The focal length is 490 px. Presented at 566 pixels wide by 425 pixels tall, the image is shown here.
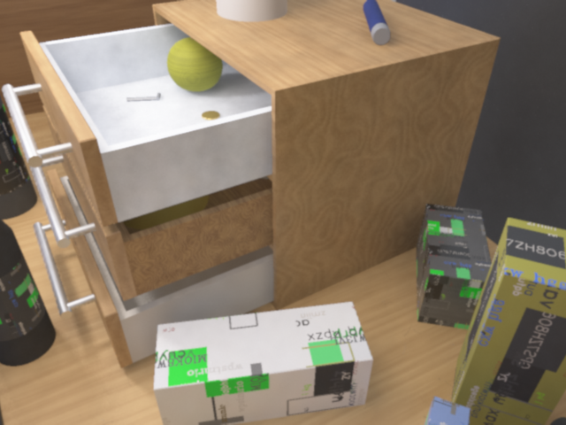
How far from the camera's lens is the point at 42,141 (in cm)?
86.7

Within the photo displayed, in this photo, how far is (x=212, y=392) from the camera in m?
0.412

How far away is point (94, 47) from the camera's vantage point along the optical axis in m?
0.576

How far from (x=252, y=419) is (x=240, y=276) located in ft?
0.454

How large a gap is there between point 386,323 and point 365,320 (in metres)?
0.024

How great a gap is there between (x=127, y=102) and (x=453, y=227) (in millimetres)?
405

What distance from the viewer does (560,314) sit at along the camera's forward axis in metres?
0.338

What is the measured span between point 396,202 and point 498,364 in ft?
0.744

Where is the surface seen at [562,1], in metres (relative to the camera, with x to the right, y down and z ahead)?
(0.485, -0.367, 0.837)

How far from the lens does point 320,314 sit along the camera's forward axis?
45.9 centimetres

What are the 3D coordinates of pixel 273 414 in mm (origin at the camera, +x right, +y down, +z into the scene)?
(-8, 186, 447)

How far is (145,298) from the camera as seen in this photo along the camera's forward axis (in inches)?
21.98

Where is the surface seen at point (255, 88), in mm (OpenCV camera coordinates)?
(-35, -155, 609)

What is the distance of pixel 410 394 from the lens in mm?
471

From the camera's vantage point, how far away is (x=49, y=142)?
2.830 ft

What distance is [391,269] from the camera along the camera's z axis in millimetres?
610

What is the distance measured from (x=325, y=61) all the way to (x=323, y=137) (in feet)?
0.232
